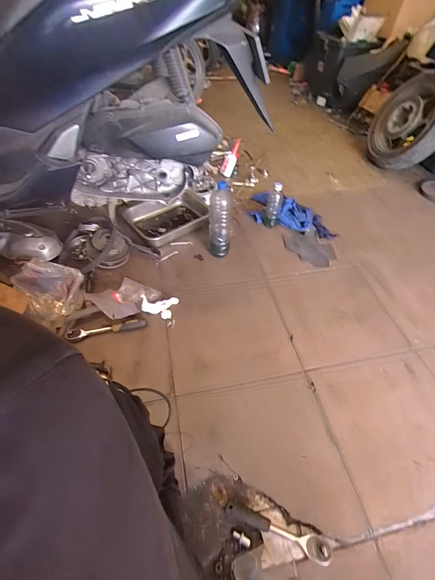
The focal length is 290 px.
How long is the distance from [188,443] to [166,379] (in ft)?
0.63

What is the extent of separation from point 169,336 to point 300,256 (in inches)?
25.44

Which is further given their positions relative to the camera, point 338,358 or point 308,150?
point 308,150

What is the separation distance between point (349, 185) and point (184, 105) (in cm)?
112.7

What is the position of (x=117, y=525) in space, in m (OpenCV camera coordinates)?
(-0.037, 0.088, 0.108)

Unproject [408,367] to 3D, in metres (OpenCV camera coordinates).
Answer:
(0.613, 0.249, 0.927)

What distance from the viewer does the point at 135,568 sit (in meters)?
0.11

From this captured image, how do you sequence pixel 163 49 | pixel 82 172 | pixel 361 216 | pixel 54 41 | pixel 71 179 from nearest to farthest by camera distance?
pixel 54 41, pixel 163 49, pixel 71 179, pixel 82 172, pixel 361 216

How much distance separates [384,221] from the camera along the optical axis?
141.6 centimetres

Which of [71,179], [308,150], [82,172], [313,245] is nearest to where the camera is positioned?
[71,179]

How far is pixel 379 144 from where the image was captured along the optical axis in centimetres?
176.7

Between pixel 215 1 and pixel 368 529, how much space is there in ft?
4.25

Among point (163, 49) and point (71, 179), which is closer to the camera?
point (163, 49)

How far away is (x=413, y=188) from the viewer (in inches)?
63.22

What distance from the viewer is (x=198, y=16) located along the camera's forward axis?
73.1cm

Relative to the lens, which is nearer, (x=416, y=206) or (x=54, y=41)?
(x=54, y=41)

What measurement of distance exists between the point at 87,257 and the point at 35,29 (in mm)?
684

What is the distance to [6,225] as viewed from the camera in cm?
115.9

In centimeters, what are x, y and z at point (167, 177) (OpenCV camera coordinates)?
(-18.6, -42.0, 108.3)

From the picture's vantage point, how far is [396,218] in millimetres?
1426

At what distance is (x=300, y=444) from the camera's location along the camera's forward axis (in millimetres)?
757

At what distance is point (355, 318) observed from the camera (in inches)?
40.68

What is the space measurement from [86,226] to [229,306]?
63.6 cm
